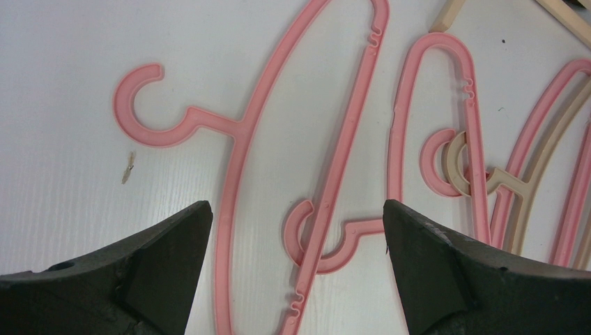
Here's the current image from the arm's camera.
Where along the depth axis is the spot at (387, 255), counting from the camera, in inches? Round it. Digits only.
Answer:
13
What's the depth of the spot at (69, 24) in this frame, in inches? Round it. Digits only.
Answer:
11
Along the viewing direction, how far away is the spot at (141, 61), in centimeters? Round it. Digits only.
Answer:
28
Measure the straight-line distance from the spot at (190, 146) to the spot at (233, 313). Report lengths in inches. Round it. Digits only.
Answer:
6
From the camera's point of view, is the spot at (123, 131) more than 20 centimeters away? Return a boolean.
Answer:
True
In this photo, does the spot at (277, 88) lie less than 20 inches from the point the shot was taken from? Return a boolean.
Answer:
True
